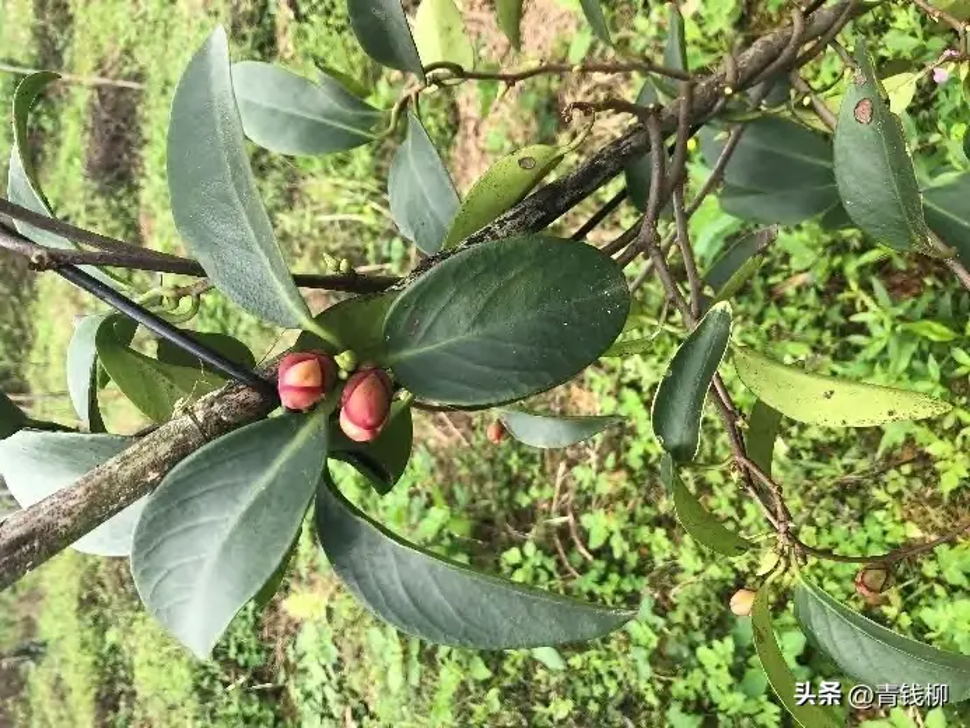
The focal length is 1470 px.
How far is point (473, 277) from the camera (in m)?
0.408
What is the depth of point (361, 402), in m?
0.403
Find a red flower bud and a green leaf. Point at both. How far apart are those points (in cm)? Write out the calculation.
Red flower bud: pixel (366, 405), depth ≈ 40.2 cm
Green leaf: pixel (447, 588), depth ≈ 41.8 cm
Offset across the image ≈ 5.7 cm
Depth offset = 41.8 − 40.2 = 1.6 cm
Total distance = √(offset across the image² + depth offset²) = √(5.7² + 1.6²) = 5.9 cm
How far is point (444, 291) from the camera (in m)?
0.411
